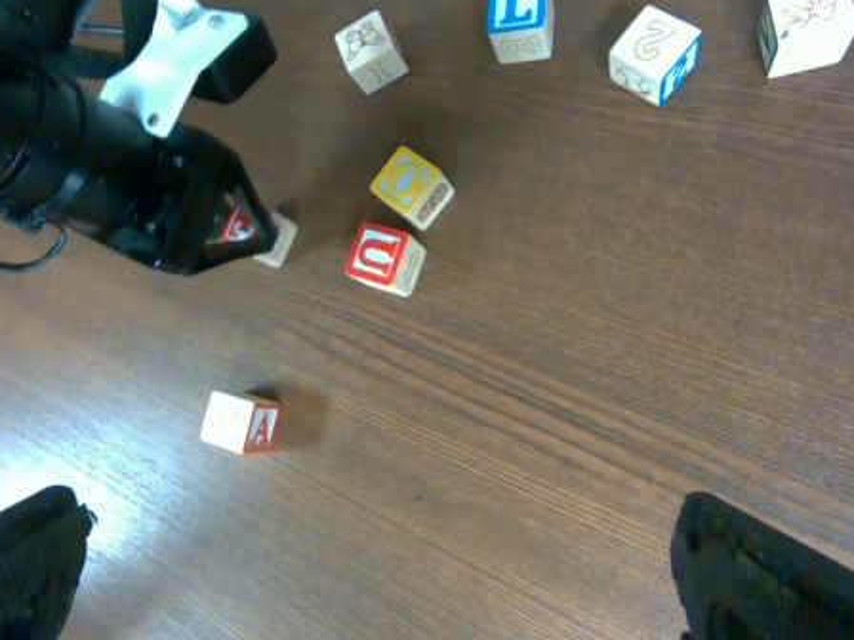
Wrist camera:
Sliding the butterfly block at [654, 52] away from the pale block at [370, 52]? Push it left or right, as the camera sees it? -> right
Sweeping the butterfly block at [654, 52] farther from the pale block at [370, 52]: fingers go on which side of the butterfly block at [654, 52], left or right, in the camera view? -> left
